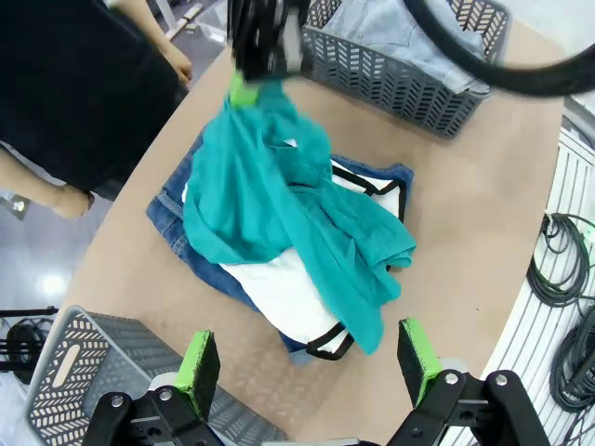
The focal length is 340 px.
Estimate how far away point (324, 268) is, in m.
0.33
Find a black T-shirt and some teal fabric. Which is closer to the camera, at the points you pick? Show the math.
Black T-shirt: at (87, 88), depth ≈ 44.9 cm
Teal fabric: at (263, 197), depth ≈ 37.1 cm
Depths: 37.1 < 44.9
Answer: teal fabric
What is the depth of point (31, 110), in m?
0.38
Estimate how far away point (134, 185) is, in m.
0.49
